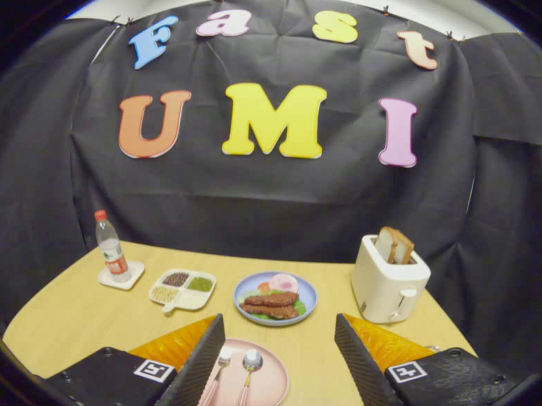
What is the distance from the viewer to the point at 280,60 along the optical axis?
0.670 metres

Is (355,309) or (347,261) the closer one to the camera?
(355,309)

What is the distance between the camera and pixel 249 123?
736mm

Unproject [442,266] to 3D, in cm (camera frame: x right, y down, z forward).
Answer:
(79.6, 32.5, 77.6)

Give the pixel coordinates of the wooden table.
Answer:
(74, 322)

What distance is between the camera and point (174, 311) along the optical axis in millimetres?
421

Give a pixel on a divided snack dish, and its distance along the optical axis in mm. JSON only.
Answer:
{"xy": [183, 289], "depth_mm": 489}

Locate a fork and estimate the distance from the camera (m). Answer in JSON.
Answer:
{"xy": [217, 378], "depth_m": 0.246}

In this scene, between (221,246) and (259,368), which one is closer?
(259,368)

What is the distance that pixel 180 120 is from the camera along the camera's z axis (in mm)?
726

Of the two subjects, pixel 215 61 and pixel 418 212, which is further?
pixel 418 212

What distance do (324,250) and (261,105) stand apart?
650mm

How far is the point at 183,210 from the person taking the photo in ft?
2.605

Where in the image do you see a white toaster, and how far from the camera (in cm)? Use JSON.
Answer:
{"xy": [388, 289], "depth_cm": 36.9}

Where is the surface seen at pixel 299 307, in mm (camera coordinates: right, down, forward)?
(61, 273, 458)

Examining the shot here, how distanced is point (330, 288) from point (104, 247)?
0.618 metres

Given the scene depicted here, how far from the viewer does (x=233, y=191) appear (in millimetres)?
781

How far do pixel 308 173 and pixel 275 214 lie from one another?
20.1 cm

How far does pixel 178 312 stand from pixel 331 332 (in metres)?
0.346

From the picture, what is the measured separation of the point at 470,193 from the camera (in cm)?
70.0

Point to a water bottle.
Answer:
(111, 248)

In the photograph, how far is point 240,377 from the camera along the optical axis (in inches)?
10.03

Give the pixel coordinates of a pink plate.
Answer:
[272,386]
